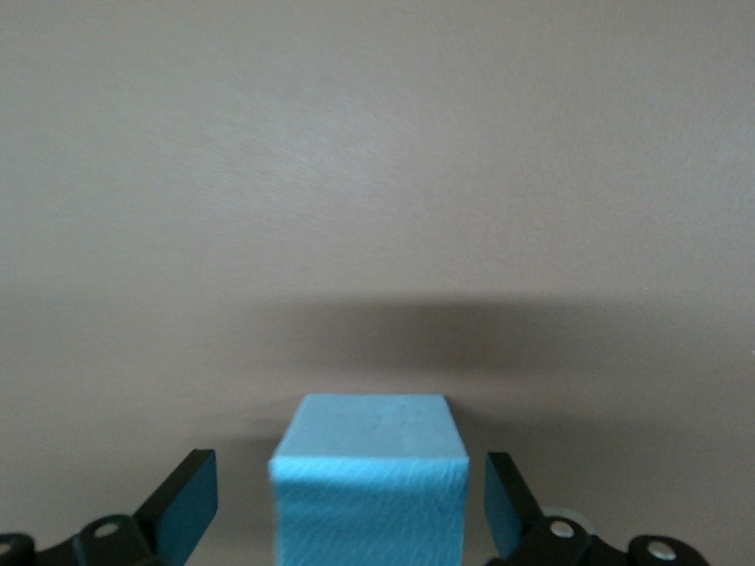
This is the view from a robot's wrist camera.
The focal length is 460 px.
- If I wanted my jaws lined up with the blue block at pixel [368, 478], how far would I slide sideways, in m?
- Right by 0.007 m.
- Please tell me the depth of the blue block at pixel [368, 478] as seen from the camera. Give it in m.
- 0.130 m.
